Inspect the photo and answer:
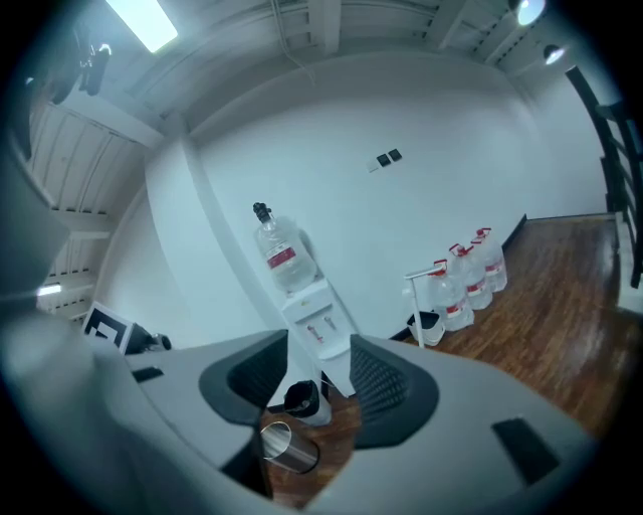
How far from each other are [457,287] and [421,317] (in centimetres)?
37.1

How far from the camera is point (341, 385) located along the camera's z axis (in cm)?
81.8

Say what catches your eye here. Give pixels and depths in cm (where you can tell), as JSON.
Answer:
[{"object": "steel can", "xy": [286, 446]}, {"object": "dustpan", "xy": [427, 325], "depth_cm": 92.2}]

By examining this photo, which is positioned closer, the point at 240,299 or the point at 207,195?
the point at 240,299

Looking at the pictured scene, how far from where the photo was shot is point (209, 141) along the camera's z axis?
1.03 metres

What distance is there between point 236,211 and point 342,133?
1041 millimetres

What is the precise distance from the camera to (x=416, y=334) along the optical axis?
953mm

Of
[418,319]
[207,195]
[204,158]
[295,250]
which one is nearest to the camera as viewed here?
[418,319]

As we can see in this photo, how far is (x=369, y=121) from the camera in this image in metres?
1.00

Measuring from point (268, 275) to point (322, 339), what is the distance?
58.6cm

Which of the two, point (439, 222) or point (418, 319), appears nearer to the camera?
point (418, 319)

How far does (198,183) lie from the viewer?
34.97 inches

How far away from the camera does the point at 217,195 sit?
1065mm

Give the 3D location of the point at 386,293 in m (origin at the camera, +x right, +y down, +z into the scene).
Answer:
(0.497, 0.295, 1.068)

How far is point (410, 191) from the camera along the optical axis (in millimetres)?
1020

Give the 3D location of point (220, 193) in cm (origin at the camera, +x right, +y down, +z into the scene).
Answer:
(-81.7, -49.5, 106.4)

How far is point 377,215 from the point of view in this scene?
1041 millimetres

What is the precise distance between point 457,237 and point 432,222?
29.2 centimetres
